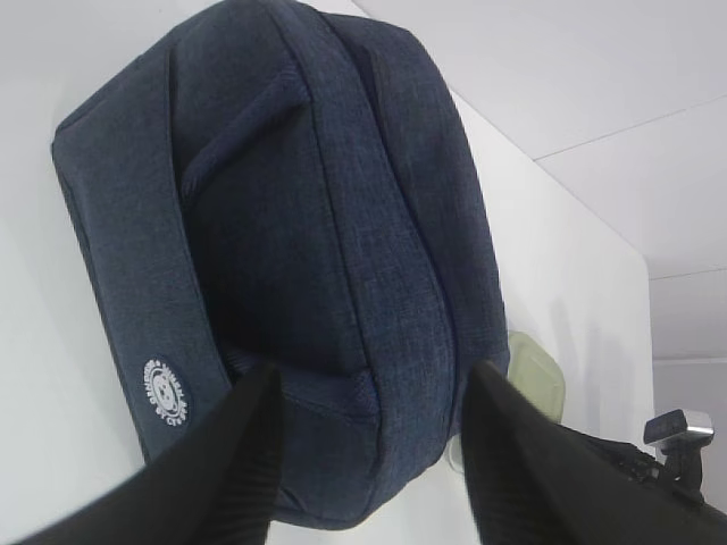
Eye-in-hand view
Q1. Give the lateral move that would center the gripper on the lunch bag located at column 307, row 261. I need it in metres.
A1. 0.023 m to the left

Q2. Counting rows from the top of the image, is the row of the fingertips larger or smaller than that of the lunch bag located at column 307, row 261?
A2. larger

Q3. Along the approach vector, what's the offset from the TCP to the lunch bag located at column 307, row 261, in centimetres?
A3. 8.6 cm

